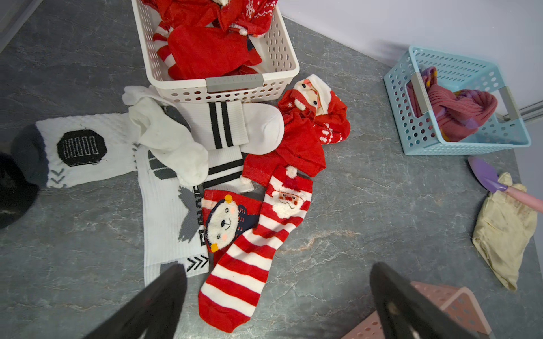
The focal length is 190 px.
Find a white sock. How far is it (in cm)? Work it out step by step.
Position in the image: (165, 136)
Edge pixels: (155, 155), (184, 126)
Size in pixels = √((184 - 155)² + (155 - 126)²) = 41 px
Actual size ≈ 5.5 cm
Depth = focal length × actual size / size in pixels = 190 × 5.5 / 41 = 25.5 cm
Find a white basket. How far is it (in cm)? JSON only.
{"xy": [196, 93], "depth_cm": 27.4}
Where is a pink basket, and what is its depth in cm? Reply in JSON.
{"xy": [455, 300], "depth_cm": 28.1}
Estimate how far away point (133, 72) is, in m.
0.309
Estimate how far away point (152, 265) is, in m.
0.248
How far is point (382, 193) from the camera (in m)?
0.379
